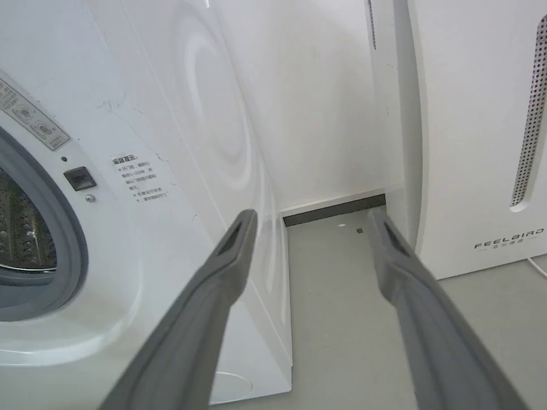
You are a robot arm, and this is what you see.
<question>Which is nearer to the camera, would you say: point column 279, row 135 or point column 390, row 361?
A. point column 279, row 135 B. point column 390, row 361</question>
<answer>B</answer>
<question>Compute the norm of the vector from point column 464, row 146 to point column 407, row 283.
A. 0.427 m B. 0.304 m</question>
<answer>A</answer>
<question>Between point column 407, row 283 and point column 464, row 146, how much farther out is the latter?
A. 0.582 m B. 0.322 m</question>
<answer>B</answer>
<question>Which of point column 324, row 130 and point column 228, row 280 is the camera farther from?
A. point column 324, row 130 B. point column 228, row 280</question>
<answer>A</answer>
